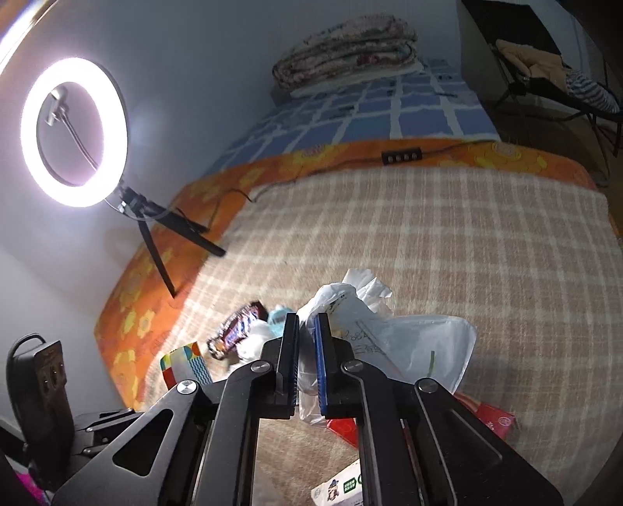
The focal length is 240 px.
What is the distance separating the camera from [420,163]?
33.1cm

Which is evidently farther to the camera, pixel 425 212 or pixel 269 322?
pixel 425 212

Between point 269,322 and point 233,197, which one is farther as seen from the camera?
point 233,197

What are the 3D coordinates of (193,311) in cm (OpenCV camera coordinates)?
(-17.1, 8.1, 32.8)

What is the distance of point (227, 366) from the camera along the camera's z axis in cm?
24.6

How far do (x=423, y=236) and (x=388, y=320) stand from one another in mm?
163

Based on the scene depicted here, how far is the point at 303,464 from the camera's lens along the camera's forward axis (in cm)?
15.3

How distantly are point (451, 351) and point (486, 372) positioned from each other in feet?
0.25

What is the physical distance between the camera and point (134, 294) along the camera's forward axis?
0.48 metres

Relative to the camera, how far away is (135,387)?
296 millimetres

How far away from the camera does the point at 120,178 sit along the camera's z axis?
261 millimetres

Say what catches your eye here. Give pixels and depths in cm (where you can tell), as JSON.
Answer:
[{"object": "white bag", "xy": [393, 343], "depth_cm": 11.8}, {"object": "ring light", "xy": [74, 132]}]

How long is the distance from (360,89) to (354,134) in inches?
19.41

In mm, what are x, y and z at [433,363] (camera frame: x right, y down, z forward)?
(75, 62, 117)

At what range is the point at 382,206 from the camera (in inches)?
11.75

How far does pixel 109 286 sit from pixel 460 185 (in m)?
0.93

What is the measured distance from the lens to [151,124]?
63.8 centimetres

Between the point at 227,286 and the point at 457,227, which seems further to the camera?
the point at 227,286
